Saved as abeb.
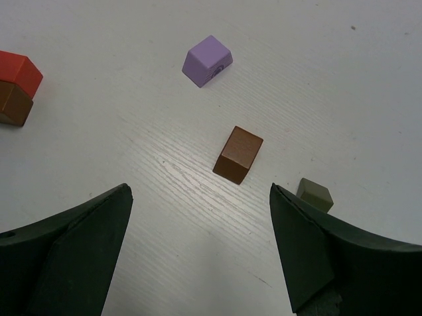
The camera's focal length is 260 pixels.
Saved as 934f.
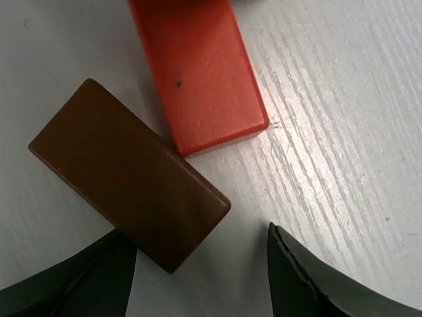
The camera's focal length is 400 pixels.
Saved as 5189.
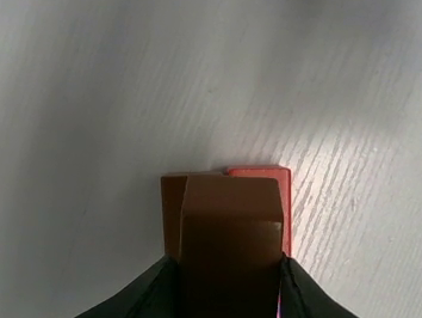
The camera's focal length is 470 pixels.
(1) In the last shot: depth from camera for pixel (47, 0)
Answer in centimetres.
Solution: 24.3 cm
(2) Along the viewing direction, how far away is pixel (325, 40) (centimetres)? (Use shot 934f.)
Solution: 15.4 cm
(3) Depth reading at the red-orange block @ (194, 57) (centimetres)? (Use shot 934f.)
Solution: 12.3 cm
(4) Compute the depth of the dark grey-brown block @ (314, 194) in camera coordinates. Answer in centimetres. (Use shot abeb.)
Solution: 23.3 cm
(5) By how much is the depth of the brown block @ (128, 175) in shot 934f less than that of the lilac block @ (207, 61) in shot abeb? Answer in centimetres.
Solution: 14.2 cm
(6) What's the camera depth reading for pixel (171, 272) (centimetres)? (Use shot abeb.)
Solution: 21.9 cm
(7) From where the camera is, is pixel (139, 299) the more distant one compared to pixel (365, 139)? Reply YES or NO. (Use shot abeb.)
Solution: NO
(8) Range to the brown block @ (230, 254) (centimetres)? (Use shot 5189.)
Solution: 13.6 cm
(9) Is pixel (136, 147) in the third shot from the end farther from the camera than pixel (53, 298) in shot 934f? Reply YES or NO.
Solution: YES
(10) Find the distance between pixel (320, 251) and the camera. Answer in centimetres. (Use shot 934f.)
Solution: 15.0 cm
